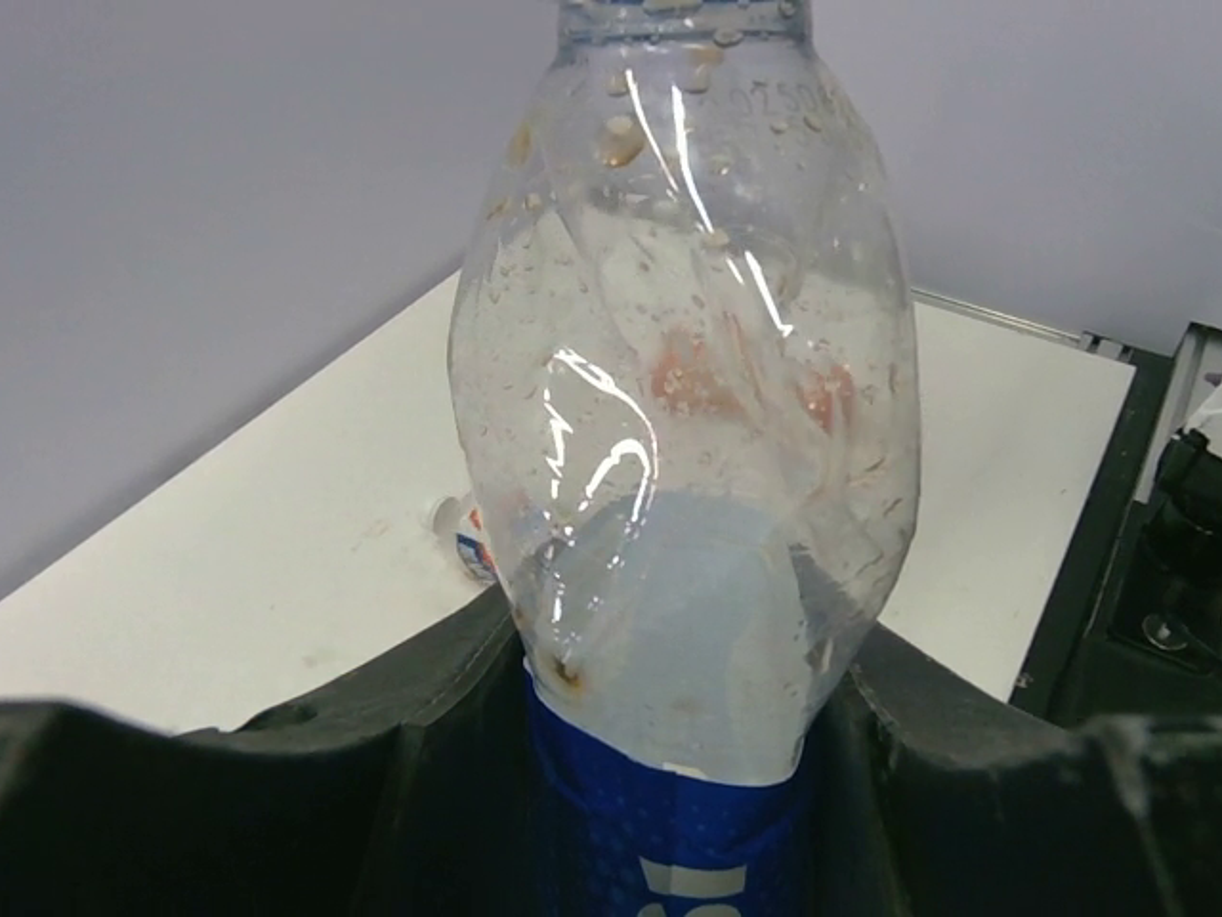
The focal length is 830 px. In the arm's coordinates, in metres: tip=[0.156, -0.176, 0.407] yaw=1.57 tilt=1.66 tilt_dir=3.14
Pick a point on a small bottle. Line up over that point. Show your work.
Small bottle: pixel (686, 377)
Spot straight below the gripper: below the image
Offset right in the image ≈ 0.003 m
Offset up in the image ≈ -0.032 m (as if seen from straight overhead; perspective puts the point's pixel above the landing spot)
Image right, in the arm's axes = (cos(yaw), sin(yaw)) = (cos(1.57), sin(1.57)) = (0.001, 1.000)
Image up, in the arm's axes = (-sin(yaw), cos(yaw)) = (-1.000, 0.001)
Move = offset right × image right + offset up × image up = 0.003 × (0.001, 1.000) + (-0.032) × (-1.000, 0.001) = (0.032, 0.003) m
Target = tip + move = (0.156, -0.176) + (0.032, 0.003) = (0.188, -0.173) m
Distance to move = √(0.032² + 0.003²) = 0.032 m
Lined up before the move (within 0.02 m)? 0.032 ≥ 0.02, so no
